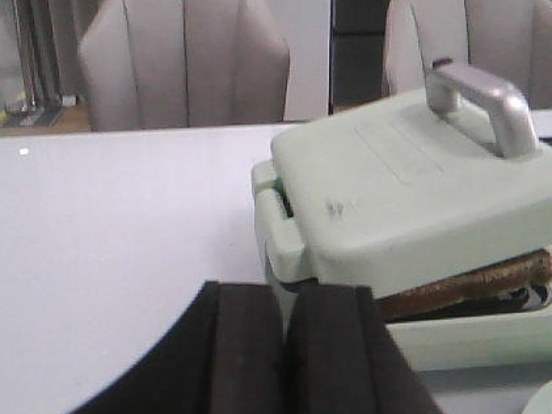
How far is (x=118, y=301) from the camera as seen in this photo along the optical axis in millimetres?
505

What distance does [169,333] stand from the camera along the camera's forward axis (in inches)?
3.85

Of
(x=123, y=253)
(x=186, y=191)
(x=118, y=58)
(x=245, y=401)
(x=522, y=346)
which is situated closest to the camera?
(x=245, y=401)

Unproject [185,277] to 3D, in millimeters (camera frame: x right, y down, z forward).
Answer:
(-75, 58, 537)

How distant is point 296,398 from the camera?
85 millimetres

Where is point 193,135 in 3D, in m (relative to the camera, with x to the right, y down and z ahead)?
(-0.116, -0.100, 0.898)

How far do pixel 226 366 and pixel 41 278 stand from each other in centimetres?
48.8

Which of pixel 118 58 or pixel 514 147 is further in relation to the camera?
pixel 118 58

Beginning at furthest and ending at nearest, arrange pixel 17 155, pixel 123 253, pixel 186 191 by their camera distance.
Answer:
pixel 17 155 > pixel 186 191 > pixel 123 253

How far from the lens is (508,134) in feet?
1.274

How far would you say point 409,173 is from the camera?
16.21 inches

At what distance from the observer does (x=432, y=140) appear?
44.7 centimetres

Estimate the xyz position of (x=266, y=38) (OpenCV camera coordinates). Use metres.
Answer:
(-0.022, -0.397, 1.502)

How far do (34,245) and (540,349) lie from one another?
0.436m

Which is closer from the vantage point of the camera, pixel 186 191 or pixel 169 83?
pixel 186 191

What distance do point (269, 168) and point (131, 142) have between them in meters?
0.407

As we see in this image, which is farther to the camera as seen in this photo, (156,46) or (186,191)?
(156,46)

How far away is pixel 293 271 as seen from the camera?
385 mm

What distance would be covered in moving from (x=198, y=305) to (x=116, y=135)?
83.1 cm

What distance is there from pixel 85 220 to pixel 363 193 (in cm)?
34.2

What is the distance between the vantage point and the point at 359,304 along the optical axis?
0.355 ft

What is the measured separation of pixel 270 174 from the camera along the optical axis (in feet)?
1.673

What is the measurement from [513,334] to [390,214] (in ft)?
0.326
